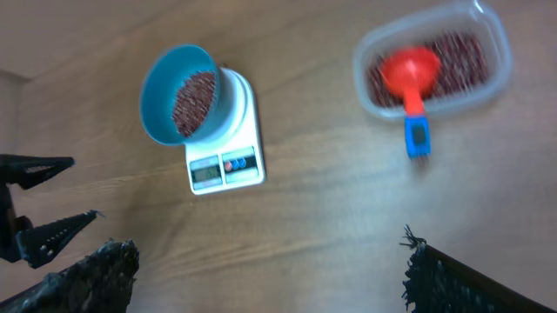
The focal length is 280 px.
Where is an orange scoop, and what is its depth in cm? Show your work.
Position in the image: (411, 68)
Edges: (380, 69), (432, 87)
Size in pixels = sqrt((432 - 380)^2 + (87 - 69)^2) = 55 px
True size ≈ 6.6 cm
Depth = focal length * true size / size in pixels = 280 * 6.6 / 55 = 33.6 cm
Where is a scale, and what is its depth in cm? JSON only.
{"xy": [224, 166], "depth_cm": 49.5}
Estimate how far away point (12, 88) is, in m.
0.89
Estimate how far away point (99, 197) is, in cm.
66.3
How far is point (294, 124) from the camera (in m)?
0.47
